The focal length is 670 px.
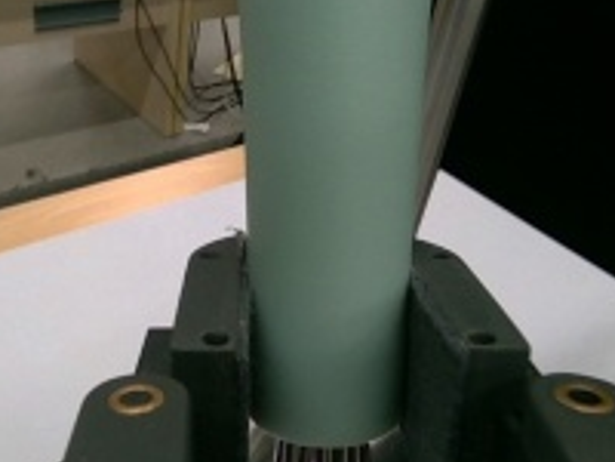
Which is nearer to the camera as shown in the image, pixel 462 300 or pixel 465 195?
pixel 462 300

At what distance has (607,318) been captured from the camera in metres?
0.532

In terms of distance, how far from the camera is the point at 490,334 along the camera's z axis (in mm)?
81

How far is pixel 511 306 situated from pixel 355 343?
45.9 cm

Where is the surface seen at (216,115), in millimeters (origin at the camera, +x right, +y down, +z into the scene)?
(-279, -350, 2031)

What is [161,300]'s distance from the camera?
0.460 metres

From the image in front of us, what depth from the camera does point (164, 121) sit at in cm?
187.7

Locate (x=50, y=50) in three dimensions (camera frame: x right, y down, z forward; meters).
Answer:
(-0.873, -0.611, 2.219)

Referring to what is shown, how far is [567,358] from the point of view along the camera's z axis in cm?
48.7

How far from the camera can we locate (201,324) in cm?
8.0

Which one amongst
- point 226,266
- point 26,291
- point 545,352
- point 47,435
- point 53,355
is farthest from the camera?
point 545,352

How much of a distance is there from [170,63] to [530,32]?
1.024 meters

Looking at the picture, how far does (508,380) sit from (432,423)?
0.042 ft

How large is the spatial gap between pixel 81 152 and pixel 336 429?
178.3cm

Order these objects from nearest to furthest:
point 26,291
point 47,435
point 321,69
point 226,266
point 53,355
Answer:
point 321,69, point 226,266, point 47,435, point 53,355, point 26,291

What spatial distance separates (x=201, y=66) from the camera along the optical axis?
209.8 cm

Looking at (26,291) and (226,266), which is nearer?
(226,266)

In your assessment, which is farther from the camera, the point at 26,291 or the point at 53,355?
the point at 26,291

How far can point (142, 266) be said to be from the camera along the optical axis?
0.485 metres

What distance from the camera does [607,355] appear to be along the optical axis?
497 mm

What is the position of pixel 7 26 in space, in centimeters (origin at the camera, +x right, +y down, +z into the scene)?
(-66.0, -45.0, 142.9)

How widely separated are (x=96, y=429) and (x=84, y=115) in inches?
78.28
